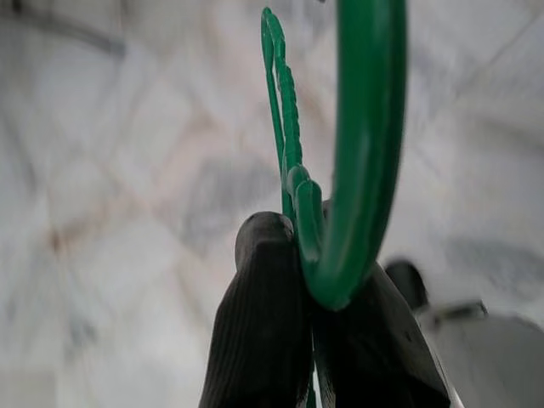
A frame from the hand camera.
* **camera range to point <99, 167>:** 33 inches
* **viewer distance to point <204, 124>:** 31 inches
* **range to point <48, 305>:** 34 inches
